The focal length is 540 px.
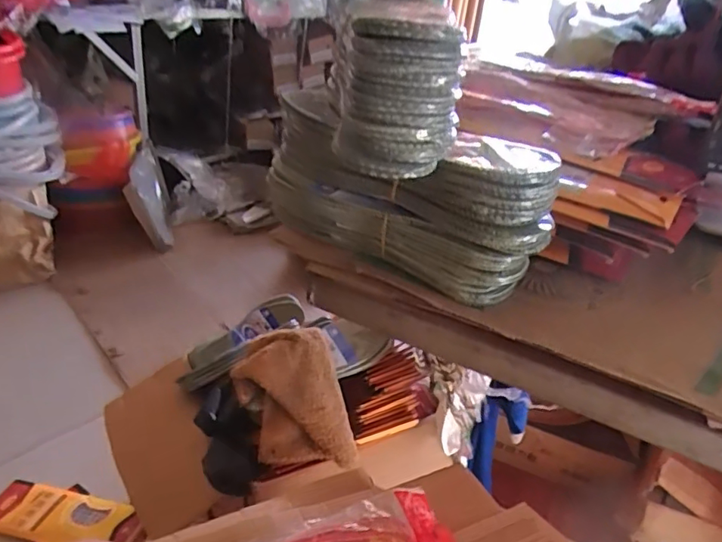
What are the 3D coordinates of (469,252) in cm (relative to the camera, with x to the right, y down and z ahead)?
(6.9, -1.1, 33.8)

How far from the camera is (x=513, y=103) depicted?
0.524 m

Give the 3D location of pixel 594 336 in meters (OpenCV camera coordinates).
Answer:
(0.145, 0.040, 0.325)

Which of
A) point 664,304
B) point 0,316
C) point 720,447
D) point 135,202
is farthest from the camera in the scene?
point 135,202

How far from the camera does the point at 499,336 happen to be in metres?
0.341

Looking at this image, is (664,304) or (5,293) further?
(5,293)

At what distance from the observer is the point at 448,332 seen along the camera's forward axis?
1.178 ft

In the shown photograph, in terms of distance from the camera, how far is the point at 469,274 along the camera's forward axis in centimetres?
34.3

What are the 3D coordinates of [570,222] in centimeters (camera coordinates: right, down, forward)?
(15.1, -3.5, 38.1)

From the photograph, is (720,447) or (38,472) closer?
(720,447)

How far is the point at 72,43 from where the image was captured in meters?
1.603

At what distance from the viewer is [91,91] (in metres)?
1.907

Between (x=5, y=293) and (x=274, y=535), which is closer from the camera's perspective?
(x=274, y=535)

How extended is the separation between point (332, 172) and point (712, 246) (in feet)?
1.057

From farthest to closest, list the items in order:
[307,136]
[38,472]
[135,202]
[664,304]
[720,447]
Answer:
[135,202] > [38,472] > [307,136] > [664,304] > [720,447]

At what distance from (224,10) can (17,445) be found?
1.352 metres

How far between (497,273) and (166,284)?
1565 millimetres

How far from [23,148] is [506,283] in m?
1.342

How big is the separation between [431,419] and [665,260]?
22.47 inches

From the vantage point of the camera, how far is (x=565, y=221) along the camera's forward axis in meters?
0.380

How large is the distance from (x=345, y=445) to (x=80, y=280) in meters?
1.227

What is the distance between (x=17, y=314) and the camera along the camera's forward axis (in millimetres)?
1479

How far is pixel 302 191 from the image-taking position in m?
0.414
